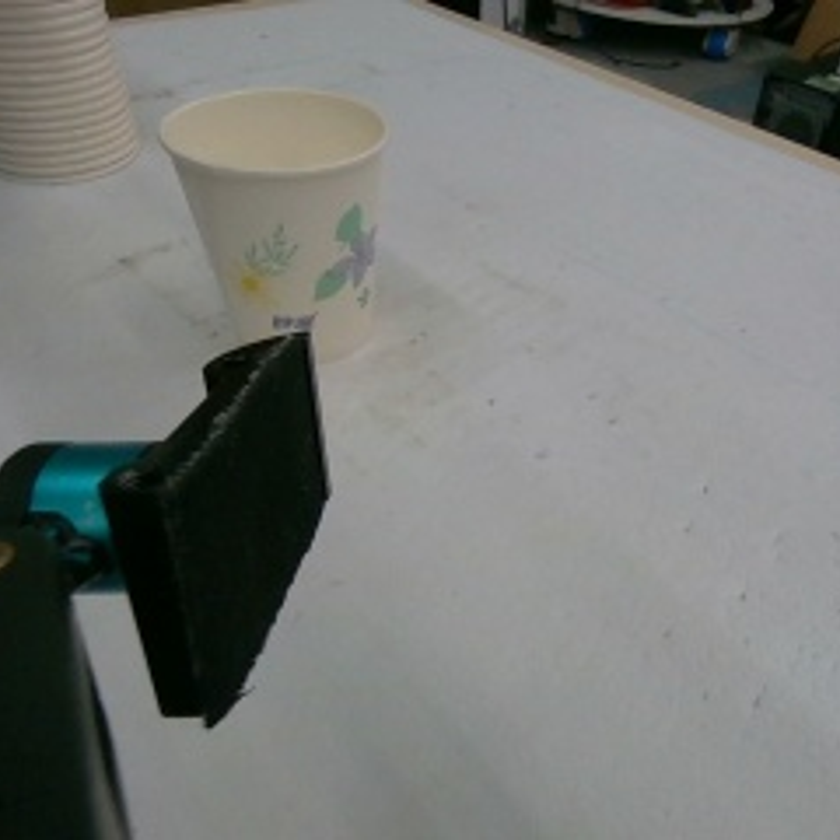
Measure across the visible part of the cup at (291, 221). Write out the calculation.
Actual size ≈ 5.7 cm
Edge pixels: (193, 214), (375, 228)
Size in pixels = √((375 − 193)² + (228 − 214)²) = 183 px
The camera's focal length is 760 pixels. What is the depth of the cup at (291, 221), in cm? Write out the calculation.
Distance = focal length × actual size / size in pixels = 760 × 5.7 / 183 = 23.7 cm
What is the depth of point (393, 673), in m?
0.197
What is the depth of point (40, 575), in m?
0.062
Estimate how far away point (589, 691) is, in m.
0.198
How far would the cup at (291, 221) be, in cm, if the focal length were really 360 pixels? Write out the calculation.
Distance = focal length × actual size / size in pixels = 360 × 5.7 / 183 = 11.2 cm
